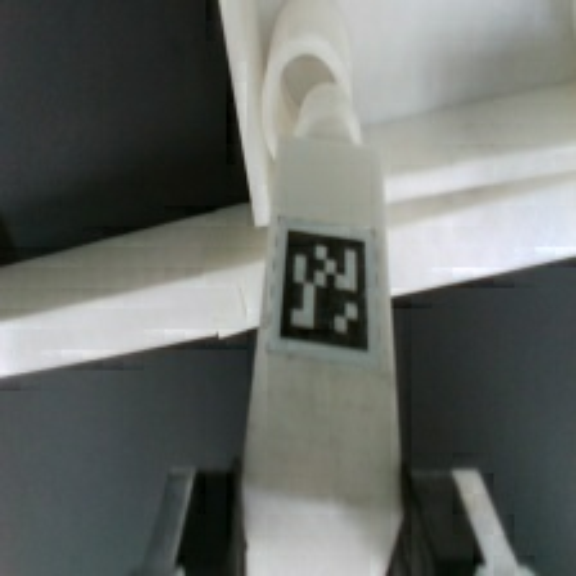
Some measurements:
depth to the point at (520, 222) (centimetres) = 15.8
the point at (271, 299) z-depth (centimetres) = 8.7
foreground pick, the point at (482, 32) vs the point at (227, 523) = point at (227, 523)
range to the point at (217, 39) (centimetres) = 17.3
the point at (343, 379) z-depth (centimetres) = 8.2
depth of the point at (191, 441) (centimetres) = 27.1
